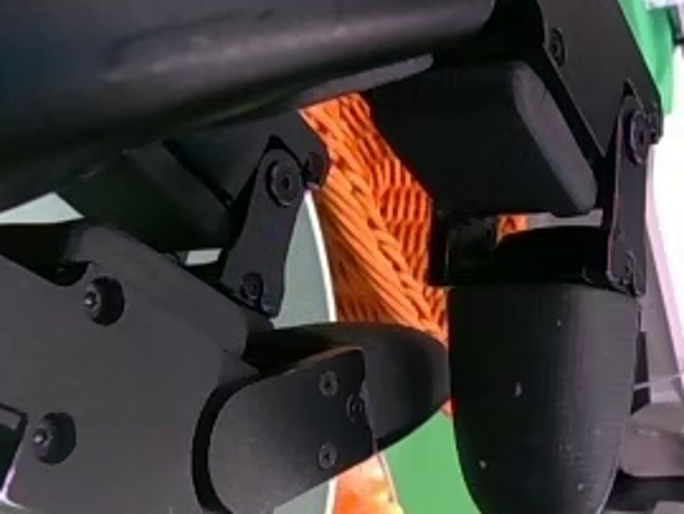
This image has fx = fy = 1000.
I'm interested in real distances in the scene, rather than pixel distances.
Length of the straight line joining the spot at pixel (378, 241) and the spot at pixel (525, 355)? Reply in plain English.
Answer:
The spot at pixel (378, 241) and the spot at pixel (525, 355) are 23.1 centimeters apart.
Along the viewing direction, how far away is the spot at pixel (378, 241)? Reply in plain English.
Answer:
As far as I can tell, the spot at pixel (378, 241) is 35.0 centimeters from the camera.
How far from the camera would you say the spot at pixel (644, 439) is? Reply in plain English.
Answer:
The camera sees the spot at pixel (644, 439) at a depth of 185.6 centimeters.
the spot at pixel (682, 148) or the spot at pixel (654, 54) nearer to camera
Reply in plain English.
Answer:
Of the spot at pixel (682, 148) and the spot at pixel (654, 54), the lower depth value goes to the spot at pixel (654, 54).
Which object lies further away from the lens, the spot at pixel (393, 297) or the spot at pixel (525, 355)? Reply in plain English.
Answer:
Of the spot at pixel (393, 297) and the spot at pixel (525, 355), the one sitting further away is the spot at pixel (393, 297).
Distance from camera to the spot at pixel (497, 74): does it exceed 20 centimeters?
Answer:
No
